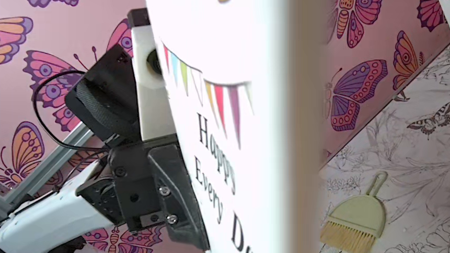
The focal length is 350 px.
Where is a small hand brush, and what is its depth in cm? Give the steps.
Location: (356, 220)
Endpoints: (342, 250), (380, 171)
Size in pixels = sqrt((380 - 342)^2 + (250 - 171)^2) = 88 px
Real size: about 15.6 cm
Distance = focal length * real size / size in pixels = 350 * 15.6 / 88 = 62.0 cm
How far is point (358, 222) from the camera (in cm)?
61.1
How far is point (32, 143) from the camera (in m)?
0.677
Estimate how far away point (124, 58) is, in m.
0.291
